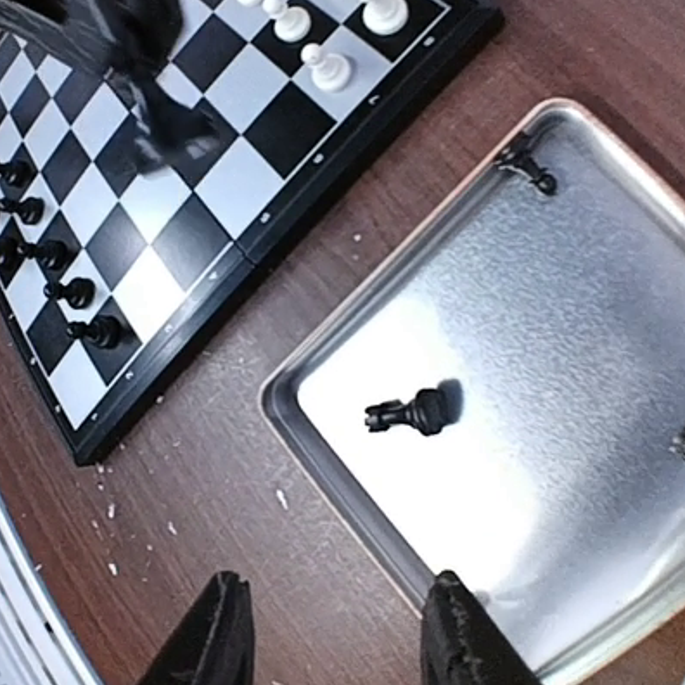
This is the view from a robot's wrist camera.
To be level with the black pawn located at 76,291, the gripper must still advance 0.178 m.
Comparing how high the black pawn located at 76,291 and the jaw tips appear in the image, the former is higher.
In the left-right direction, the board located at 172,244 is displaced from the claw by 0.069 m to the left.
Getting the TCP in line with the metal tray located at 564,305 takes 0.083 m to the right and 0.000 m up.
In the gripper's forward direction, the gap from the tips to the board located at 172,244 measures 0.174 m.
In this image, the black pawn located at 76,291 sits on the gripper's left.
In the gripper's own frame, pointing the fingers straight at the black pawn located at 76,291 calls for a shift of 0.121 m to the left and 0.023 m down.
